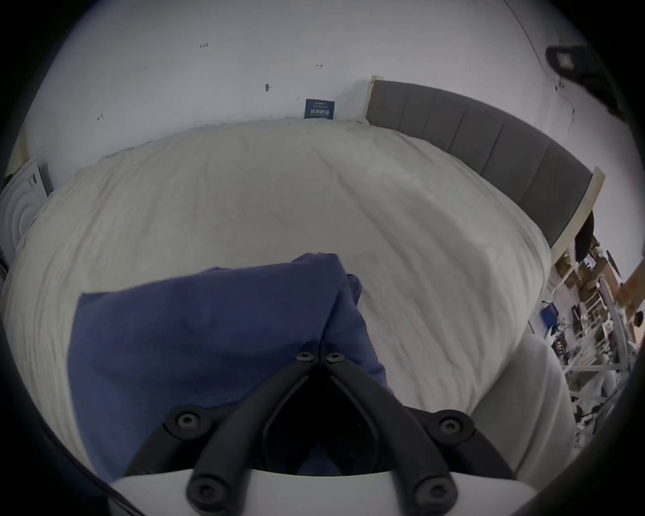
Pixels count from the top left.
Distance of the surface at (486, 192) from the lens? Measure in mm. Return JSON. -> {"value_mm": 401}
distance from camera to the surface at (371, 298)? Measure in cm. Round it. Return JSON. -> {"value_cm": 17}
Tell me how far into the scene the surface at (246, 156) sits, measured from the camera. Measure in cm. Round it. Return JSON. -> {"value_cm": 33}
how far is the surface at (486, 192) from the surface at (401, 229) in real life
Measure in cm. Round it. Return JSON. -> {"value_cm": 43}
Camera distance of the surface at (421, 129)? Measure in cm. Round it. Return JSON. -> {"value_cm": 61}
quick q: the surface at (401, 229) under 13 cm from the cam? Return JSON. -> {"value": false}
